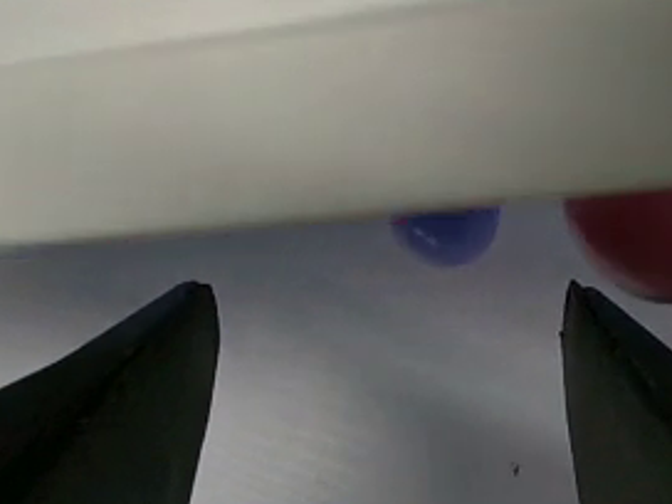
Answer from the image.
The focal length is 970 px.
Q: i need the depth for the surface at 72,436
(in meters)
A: ~0.094 meters
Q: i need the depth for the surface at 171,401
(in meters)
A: ~0.129 meters
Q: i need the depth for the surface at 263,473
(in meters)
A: ~0.225 meters
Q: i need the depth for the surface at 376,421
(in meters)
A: ~0.216 meters
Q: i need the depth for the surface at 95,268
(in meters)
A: ~0.234 meters
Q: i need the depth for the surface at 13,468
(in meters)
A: ~0.083 meters
